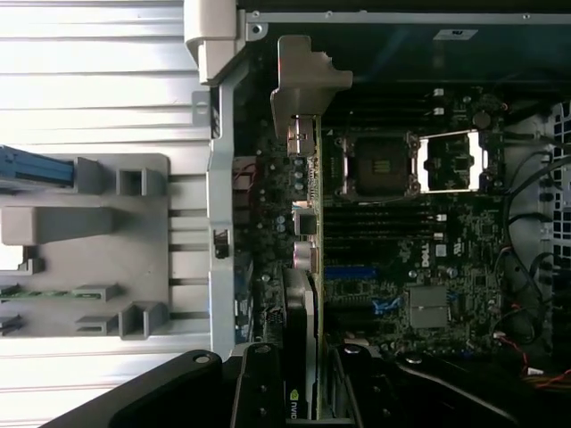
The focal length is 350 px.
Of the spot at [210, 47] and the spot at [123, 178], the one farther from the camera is the spot at [123, 178].
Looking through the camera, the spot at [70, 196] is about 39 cm away.
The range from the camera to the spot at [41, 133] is 40 cm.
